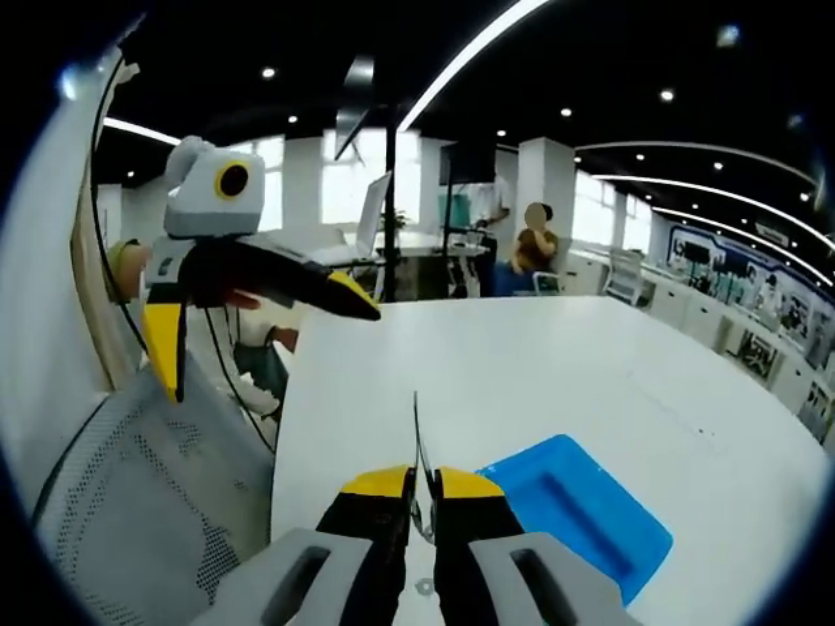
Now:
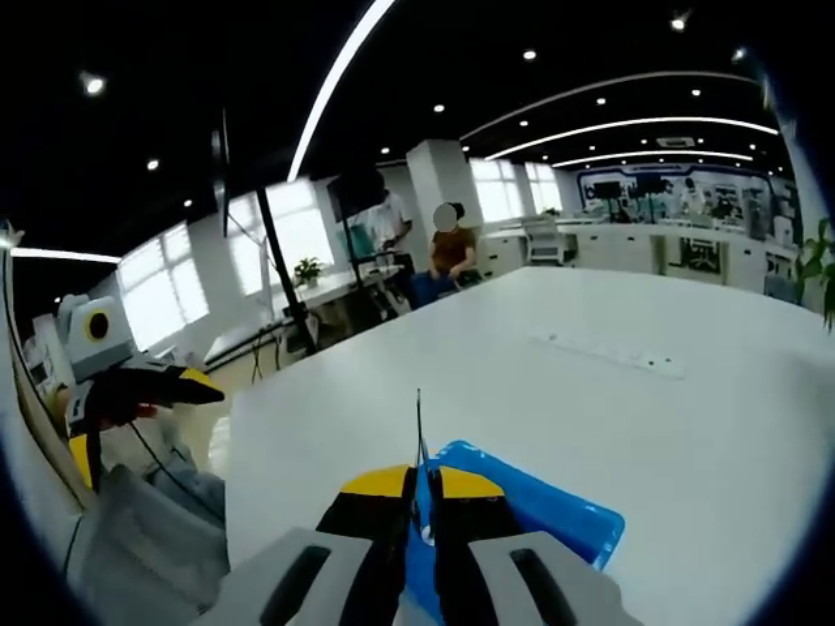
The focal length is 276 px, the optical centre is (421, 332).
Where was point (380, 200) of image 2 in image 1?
[490, 179]
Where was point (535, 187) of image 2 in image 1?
[630, 222]
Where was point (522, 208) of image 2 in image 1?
[612, 237]
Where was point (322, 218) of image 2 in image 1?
[422, 175]
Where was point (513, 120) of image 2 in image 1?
[631, 150]
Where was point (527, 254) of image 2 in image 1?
[604, 284]
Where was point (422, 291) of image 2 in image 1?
[502, 281]
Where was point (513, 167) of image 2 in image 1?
[615, 194]
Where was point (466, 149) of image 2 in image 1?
[578, 160]
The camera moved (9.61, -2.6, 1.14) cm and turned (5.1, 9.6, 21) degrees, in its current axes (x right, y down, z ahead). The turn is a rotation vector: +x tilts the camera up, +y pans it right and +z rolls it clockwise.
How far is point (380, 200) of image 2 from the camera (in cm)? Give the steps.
In image 1: (490, 179)
Lens distortion: too large to triangulate
Depth by eye ≈ 171.6 cm
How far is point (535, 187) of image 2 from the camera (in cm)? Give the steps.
In image 1: (630, 222)
Lens distortion: too large to triangulate
Depth by eye ≈ 521.1 cm
